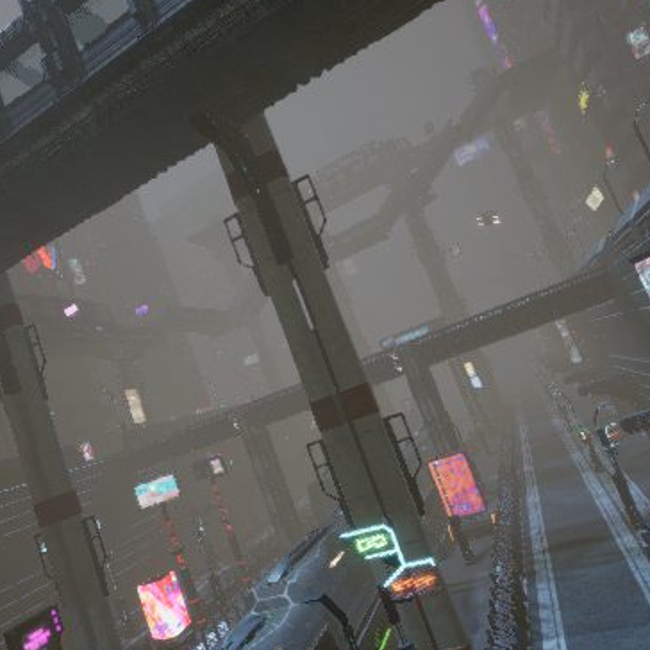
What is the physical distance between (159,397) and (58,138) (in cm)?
6069

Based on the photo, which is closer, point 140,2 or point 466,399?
point 140,2

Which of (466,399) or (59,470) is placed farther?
(466,399)

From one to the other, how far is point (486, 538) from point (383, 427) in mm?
17143

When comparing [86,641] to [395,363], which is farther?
[395,363]

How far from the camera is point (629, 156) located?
60.4m

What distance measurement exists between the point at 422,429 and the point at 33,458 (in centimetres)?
3517

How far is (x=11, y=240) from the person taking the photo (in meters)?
21.2

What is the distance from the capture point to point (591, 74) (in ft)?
201

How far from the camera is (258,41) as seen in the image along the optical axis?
16.5 meters

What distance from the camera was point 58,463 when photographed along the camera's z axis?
23563mm

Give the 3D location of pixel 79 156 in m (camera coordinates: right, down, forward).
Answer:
(-8.08, -5.45, 17.93)

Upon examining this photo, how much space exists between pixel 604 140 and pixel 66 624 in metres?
69.5

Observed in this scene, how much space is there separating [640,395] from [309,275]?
32700mm

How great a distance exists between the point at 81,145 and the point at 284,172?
7080mm

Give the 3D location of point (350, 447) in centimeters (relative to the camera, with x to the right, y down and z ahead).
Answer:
(73, 428, 1984)

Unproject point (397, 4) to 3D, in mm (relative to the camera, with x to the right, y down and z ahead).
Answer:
(1920, -9325, 17713)

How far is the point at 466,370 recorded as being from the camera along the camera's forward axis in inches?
2705

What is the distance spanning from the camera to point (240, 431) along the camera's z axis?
145 feet

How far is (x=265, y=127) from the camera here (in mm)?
21140

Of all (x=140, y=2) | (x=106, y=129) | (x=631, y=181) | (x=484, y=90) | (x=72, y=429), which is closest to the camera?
(x=140, y=2)

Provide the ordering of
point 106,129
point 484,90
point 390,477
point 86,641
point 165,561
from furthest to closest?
point 484,90, point 165,561, point 86,641, point 390,477, point 106,129

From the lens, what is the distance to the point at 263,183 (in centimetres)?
2066
